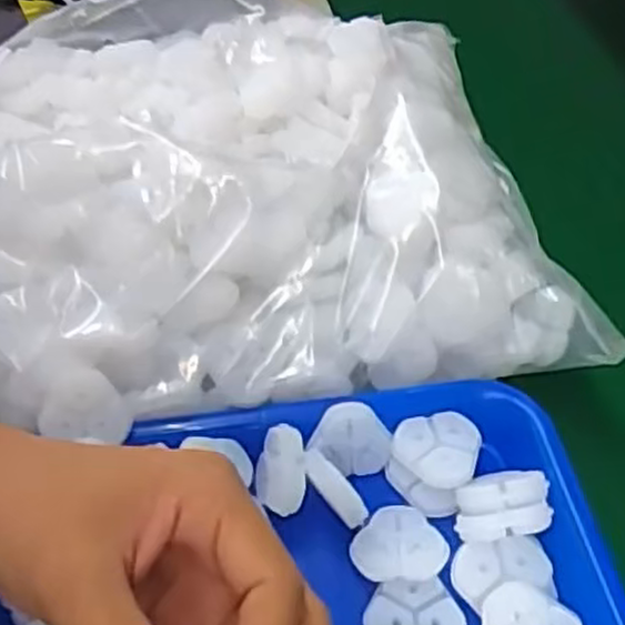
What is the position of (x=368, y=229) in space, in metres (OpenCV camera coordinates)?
(0.027, -0.041, 0.407)

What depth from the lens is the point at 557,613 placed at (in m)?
0.303

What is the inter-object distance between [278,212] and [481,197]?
102mm

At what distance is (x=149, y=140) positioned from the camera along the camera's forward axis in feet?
1.171

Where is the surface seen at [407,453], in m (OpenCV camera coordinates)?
(0.041, 0.060, 0.356)

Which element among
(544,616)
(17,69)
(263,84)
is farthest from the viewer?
(17,69)

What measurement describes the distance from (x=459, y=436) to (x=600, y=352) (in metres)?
0.072

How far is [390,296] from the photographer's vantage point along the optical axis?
1.241 feet

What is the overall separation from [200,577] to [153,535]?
0.027 meters

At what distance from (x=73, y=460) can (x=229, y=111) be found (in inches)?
8.39

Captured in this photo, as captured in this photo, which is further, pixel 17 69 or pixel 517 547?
pixel 17 69

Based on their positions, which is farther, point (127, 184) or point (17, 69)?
point (17, 69)

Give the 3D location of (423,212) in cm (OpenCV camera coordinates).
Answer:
(5.0, -4.5, 37.2)

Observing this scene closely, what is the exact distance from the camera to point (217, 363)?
36.4cm

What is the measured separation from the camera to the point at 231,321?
0.368m

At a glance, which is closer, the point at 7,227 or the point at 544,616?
the point at 544,616

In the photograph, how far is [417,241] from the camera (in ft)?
1.267

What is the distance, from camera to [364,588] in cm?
33.1

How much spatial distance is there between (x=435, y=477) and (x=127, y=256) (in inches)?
6.43

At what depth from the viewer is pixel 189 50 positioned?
0.432 metres

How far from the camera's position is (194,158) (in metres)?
0.353

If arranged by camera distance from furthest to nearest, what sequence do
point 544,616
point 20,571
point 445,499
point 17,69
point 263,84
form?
point 17,69 → point 263,84 → point 445,499 → point 544,616 → point 20,571

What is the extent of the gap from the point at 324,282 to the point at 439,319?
57 mm
